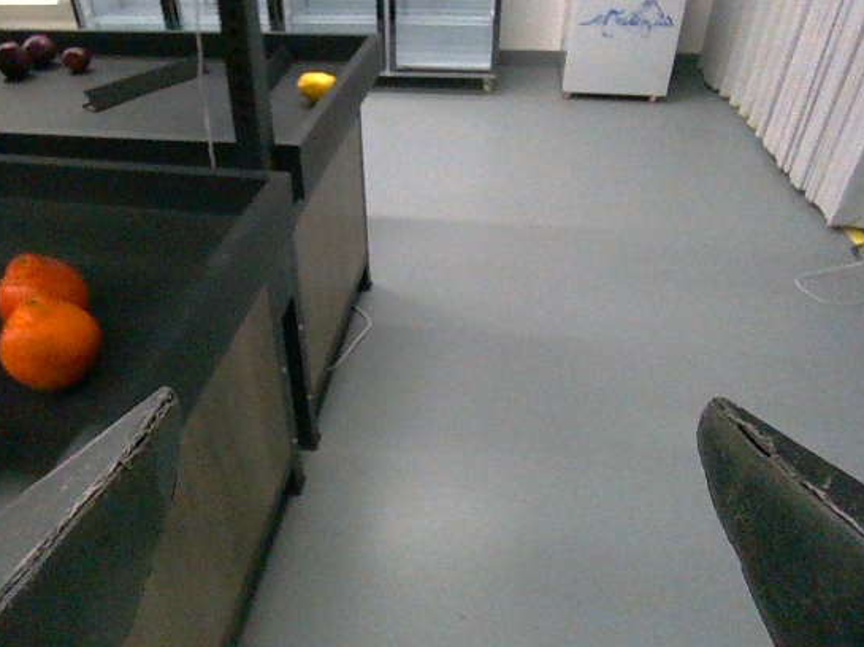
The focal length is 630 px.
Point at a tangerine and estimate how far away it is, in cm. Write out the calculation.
Pixel: (46, 338)
Edge pixels: (2, 326), (94, 360)
Apparent size = √((94 − 2)² + (360 − 326)²) = 98 px
Actual size ≈ 10.0 cm
Distance = focal length × actual size ÷ apparent size = 630 × 10.0 ÷ 98 = 64.3 cm
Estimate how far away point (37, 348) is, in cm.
64.8
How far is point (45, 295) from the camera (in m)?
0.725
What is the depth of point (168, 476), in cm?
9.5
